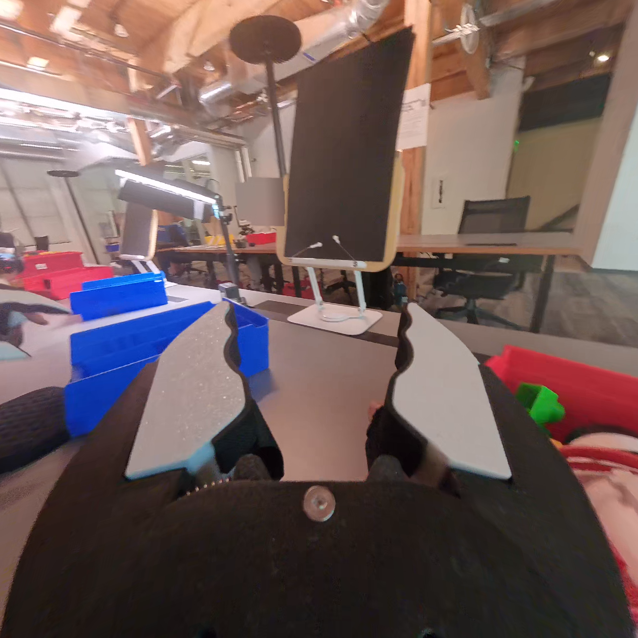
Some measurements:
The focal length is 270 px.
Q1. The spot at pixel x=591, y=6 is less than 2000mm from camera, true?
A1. nope

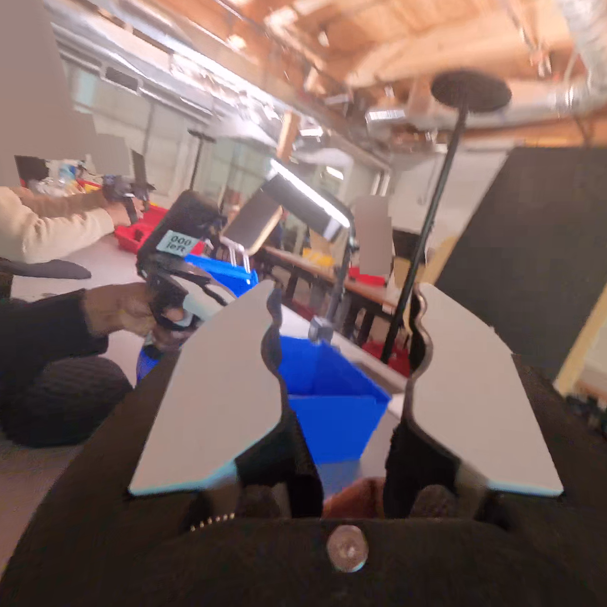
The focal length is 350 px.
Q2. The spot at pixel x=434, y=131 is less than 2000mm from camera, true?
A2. nope

